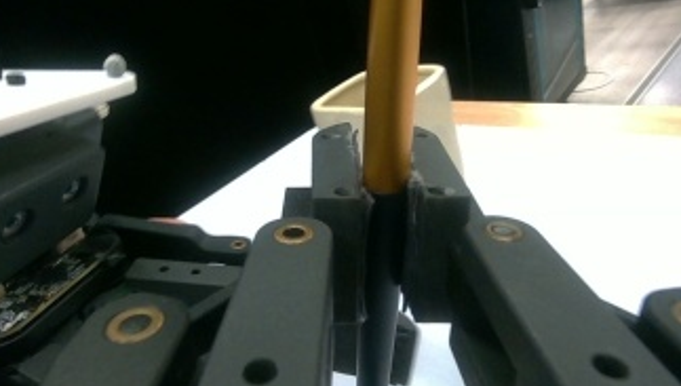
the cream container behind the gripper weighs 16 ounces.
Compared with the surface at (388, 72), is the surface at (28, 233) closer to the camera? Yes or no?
no
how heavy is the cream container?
16 ounces
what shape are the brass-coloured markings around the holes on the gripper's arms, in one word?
rings
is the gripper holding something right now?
yes, it is
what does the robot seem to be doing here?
it's gripping a long thin stick-like object upright near a cream container.
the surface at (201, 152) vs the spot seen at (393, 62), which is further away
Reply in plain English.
Between the spot seen at (393, 62) and the surface at (201, 152), the one that lies farther from the camera is the surface at (201, 152).
